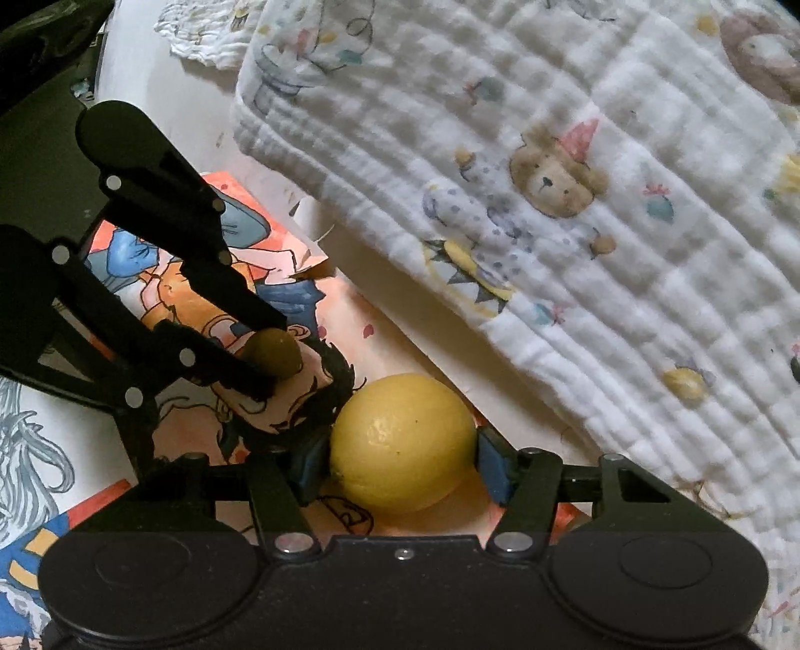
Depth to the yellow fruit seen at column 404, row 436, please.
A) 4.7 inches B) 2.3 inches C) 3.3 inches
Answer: A) 4.7 inches
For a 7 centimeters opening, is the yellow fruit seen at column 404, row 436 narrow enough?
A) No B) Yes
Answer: B) Yes
